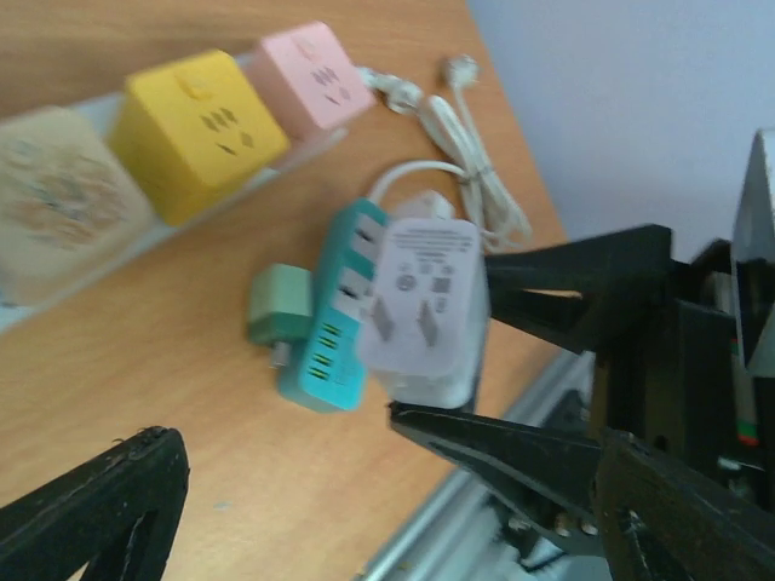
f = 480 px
Input: Holding the gripper still, which way must the teal power strip be shifted, left or right as the camera sees it, to end up at the gripper?
Output: right
Input: As the wrist camera sees it, which direction, right or left, takes the gripper away from contact with the teal power strip?
Output: right
